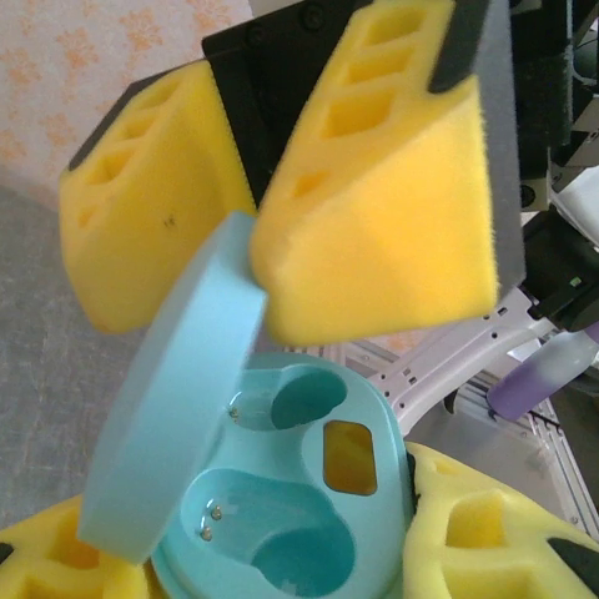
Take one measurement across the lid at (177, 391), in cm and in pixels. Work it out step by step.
True size ≈ 4.6 cm
Opposite edges: (107, 550), (254, 221)
Size in pixels = √((254 - 107)² + (550 - 221)²) = 360 px
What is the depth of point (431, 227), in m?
0.064
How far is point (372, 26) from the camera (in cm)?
8.4
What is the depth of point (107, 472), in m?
0.057
